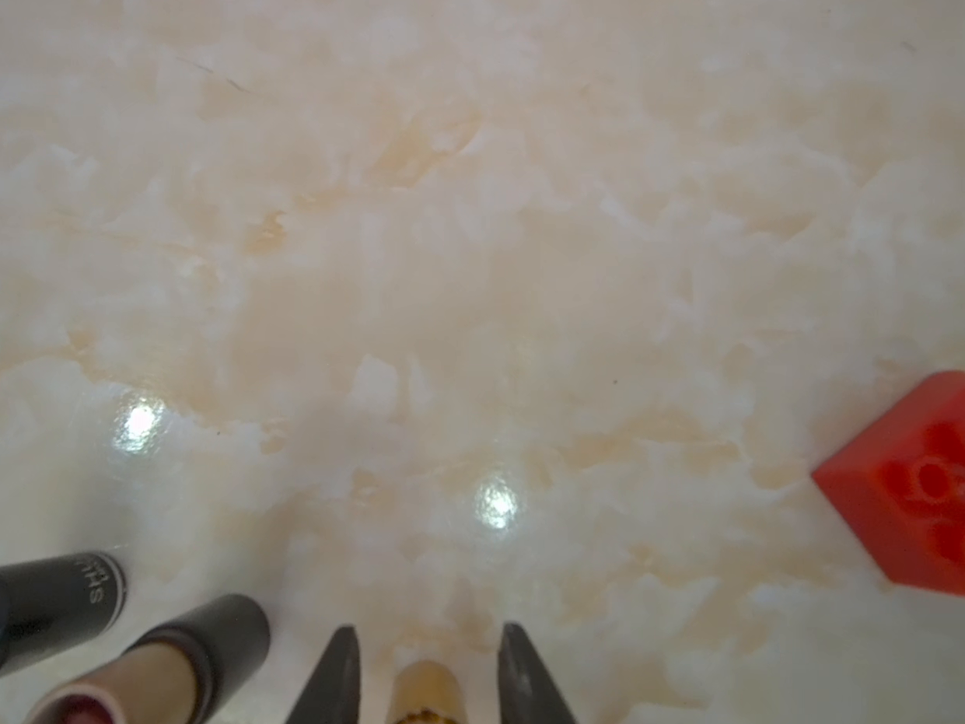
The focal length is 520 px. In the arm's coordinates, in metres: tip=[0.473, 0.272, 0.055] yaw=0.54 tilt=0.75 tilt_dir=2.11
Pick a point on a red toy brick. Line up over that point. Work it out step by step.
Red toy brick: at (944, 492)
Going straight down, the gripper lands at: (430, 625)
Offset right in the picture ≈ 0.118 m
Offset up in the picture ≈ 0.030 m
Picture right, in the arm's axes = (cos(yaw), sin(yaw)) = (cos(0.54), sin(0.54)) = (0.858, 0.514)
Picture up, in the arm's axes = (-sin(yaw), cos(yaw)) = (-0.514, 0.858)
Move = offset right * picture right + offset up * picture up = 0.118 * (0.858, 0.514) + 0.030 * (-0.514, 0.858) = (0.086, 0.086) m
Target = tip + move = (0.473, 0.272) + (0.086, 0.086) = (0.559, 0.358) m
Distance to move = sqrt(0.086^2 + 0.086^2) = 0.122 m
Lined up before moving (within 0.02 m)? 0.122 >= 0.02, so no
